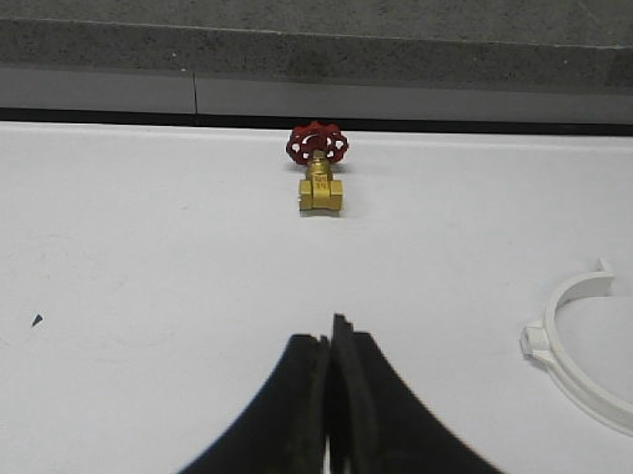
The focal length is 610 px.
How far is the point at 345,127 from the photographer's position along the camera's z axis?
0.59 m

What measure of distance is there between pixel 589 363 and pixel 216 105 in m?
0.38

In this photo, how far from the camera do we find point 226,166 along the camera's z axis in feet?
1.75

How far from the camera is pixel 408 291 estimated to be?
1.435 ft

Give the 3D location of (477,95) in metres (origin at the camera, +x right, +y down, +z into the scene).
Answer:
(0.152, -0.134, 0.577)

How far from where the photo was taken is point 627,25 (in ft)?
1.91

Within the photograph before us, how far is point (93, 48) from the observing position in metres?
0.52

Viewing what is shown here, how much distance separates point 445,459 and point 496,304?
1.231 feet

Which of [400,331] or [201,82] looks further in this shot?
[201,82]

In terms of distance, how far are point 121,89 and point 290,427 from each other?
52.1 cm

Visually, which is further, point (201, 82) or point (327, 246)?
point (201, 82)

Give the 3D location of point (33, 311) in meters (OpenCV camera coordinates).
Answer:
(-0.183, 0.048, 0.402)

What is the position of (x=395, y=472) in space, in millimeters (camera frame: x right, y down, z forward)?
(9, 27, 72)

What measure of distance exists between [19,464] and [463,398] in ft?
0.82

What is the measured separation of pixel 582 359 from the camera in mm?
401

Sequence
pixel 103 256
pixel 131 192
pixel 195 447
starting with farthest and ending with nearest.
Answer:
1. pixel 131 192
2. pixel 103 256
3. pixel 195 447

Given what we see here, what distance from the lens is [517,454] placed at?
1.145 feet

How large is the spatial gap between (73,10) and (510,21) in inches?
15.18

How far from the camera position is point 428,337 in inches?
16.07

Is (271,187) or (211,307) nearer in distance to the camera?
(211,307)

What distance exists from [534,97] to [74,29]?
41.5cm

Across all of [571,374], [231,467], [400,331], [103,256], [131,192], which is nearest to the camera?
[231,467]

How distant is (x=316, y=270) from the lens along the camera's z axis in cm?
44.7
